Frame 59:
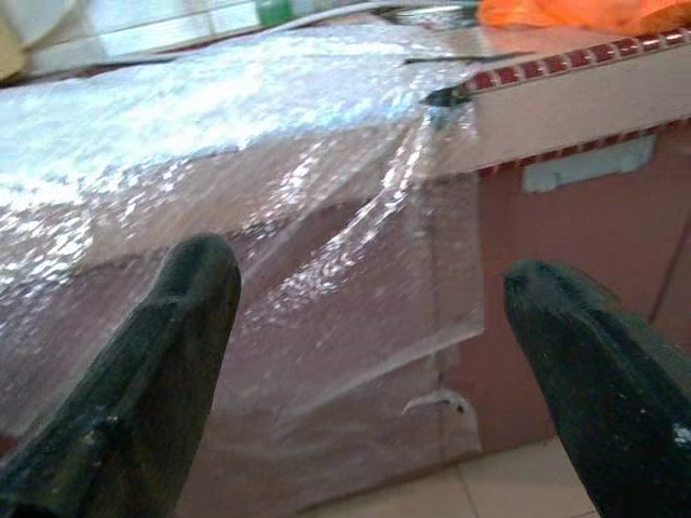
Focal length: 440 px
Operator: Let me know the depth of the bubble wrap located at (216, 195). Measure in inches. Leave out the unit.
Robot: 13.0
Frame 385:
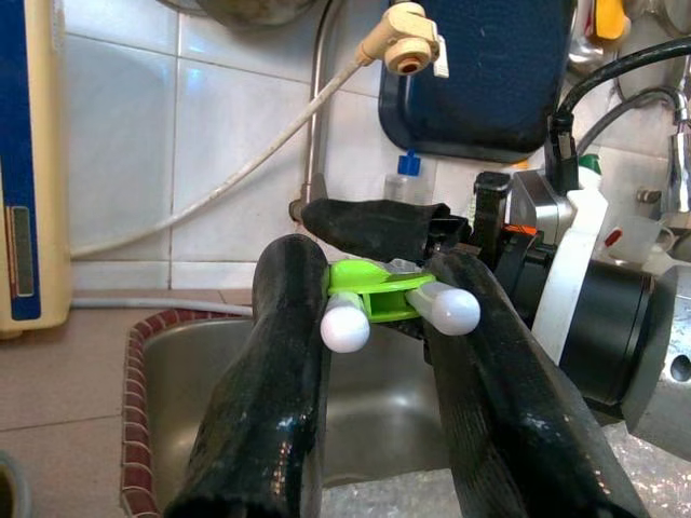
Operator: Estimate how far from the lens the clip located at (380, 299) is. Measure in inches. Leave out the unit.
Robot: 3.6
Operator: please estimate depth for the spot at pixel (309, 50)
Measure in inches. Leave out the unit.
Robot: 21.5
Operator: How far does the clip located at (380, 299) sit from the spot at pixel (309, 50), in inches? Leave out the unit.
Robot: 21.0
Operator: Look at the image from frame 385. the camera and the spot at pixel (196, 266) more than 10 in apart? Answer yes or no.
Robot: Yes
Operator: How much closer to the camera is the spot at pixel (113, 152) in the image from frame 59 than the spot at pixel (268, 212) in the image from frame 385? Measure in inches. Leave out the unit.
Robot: 9.7
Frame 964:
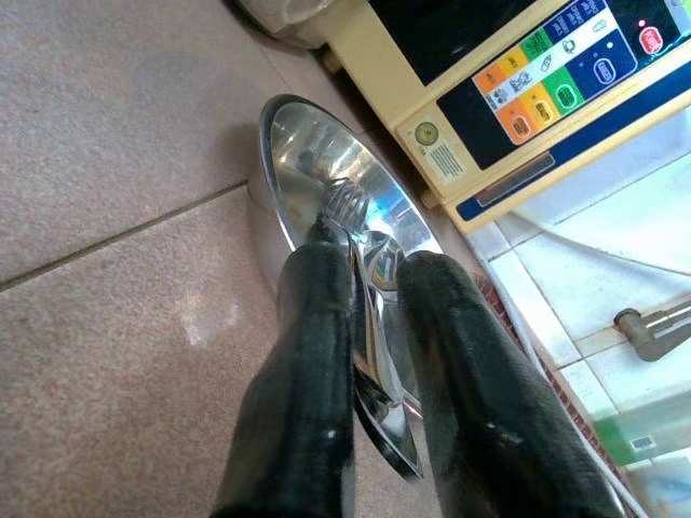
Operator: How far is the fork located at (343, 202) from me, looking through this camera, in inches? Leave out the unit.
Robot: 9.3
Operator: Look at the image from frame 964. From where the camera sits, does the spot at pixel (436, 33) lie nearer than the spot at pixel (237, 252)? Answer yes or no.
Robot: No
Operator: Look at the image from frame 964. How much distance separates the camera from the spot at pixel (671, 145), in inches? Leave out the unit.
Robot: 18.5
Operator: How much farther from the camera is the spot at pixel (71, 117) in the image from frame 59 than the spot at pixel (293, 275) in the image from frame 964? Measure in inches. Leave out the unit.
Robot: 10.2
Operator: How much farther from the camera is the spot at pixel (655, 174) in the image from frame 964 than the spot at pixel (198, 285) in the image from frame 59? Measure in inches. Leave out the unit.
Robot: 15.8
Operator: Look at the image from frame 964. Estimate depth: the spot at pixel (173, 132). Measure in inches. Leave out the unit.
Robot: 6.3
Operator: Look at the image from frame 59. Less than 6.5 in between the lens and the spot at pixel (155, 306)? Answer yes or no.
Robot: Yes
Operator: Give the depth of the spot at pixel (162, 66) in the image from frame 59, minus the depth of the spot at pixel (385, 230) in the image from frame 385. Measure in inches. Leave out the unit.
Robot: 9.6
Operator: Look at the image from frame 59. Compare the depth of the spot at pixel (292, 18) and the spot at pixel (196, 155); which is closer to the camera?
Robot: spot at pixel (196, 155)
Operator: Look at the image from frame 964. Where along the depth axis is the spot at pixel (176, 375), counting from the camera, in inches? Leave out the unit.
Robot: 4.4
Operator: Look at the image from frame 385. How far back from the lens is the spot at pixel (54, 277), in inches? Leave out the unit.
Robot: 13.2
